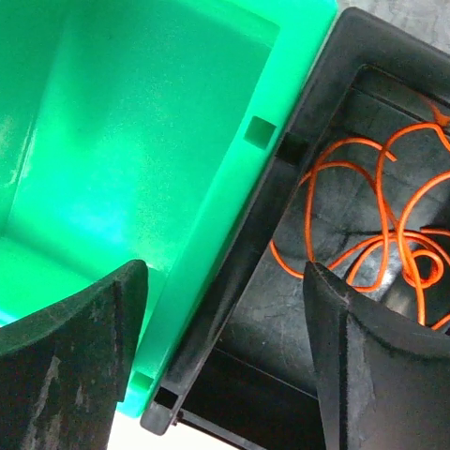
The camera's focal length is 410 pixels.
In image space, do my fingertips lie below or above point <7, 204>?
In the 2D image, the fingertips are below point <7, 204>.
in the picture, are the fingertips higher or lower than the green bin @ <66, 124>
In the picture, the fingertips appear lower than the green bin @ <66, 124>.
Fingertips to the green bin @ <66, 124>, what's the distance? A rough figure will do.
Measured at the fingertips, my distance to the green bin @ <66, 124> is 0.11 metres.
